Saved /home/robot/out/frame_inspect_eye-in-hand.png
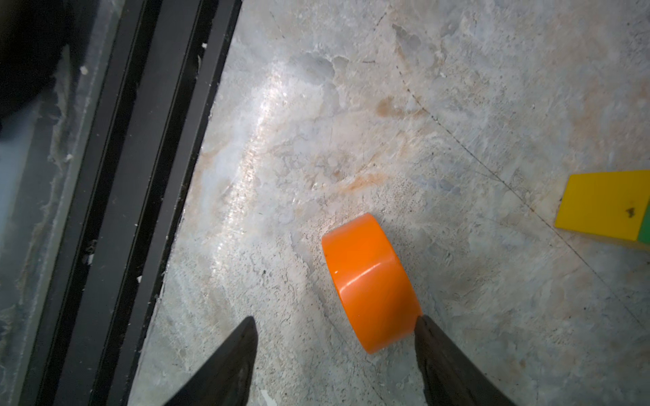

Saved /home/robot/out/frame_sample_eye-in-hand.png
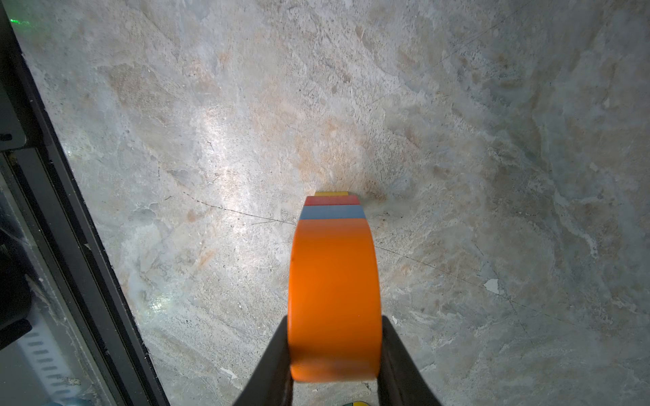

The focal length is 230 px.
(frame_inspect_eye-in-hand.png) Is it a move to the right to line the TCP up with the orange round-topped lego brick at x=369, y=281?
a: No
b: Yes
b
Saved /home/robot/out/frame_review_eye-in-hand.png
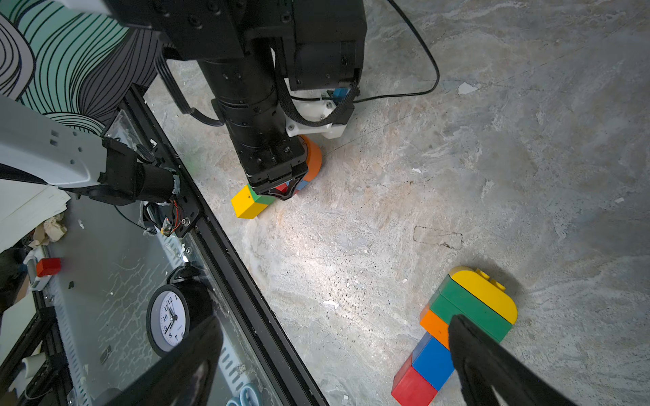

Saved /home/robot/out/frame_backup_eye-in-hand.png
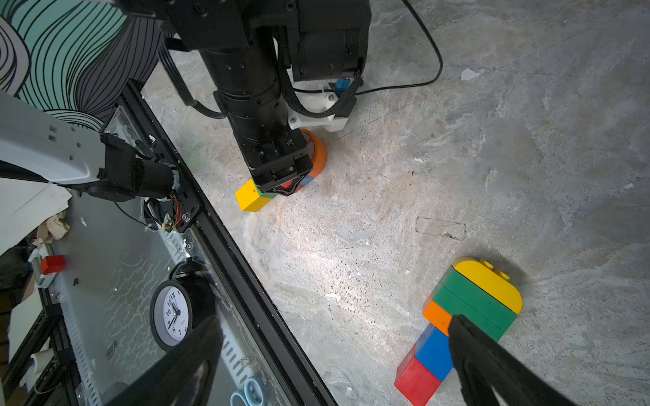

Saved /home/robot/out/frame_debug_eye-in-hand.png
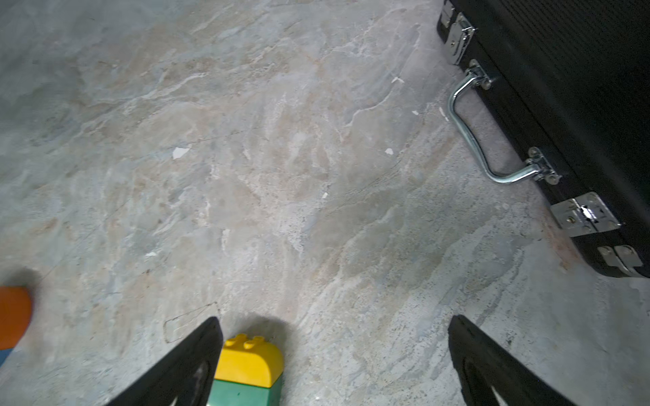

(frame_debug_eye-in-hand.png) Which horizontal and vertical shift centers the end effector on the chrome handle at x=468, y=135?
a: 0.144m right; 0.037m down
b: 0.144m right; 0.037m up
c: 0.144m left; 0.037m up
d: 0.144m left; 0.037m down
b
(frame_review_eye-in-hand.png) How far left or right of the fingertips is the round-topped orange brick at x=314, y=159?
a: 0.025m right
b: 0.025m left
b
